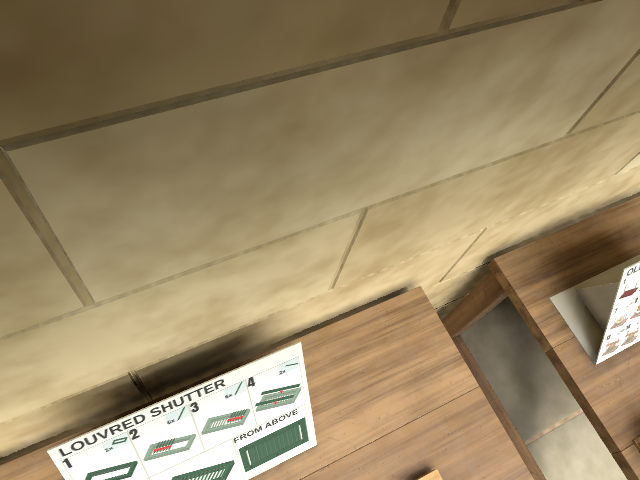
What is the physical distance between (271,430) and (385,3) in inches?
31.97

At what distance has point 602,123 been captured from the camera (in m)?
0.98

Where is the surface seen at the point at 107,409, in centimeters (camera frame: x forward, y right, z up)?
(109.8, -43.1, -34.3)

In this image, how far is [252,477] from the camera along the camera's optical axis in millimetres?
1073

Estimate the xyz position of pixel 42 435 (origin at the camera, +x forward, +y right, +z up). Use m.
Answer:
(1.049, -0.538, -0.379)

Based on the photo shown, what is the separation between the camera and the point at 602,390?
1.31 meters

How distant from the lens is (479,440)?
3.851 ft

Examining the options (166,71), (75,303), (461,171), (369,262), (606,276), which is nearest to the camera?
(166,71)

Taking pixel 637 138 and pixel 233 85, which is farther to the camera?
pixel 637 138

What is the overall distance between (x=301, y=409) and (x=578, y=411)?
1.50 m

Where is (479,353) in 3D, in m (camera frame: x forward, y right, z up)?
(2.129, 0.627, -0.446)

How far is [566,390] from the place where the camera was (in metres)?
2.11

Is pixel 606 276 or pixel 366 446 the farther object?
pixel 606 276

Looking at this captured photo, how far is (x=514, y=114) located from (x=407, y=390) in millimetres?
679

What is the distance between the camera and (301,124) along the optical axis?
0.55 m

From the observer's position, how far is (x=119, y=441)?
0.86 meters

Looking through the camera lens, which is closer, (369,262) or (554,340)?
(369,262)

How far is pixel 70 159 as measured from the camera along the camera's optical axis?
0.44m

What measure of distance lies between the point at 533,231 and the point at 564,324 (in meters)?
0.26

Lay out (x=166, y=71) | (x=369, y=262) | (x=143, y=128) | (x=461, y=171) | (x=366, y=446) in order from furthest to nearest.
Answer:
(x=366, y=446) → (x=369, y=262) → (x=461, y=171) → (x=143, y=128) → (x=166, y=71)

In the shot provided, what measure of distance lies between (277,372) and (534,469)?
1.16 m

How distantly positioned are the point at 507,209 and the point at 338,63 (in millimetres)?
783

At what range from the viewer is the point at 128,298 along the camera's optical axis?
707mm
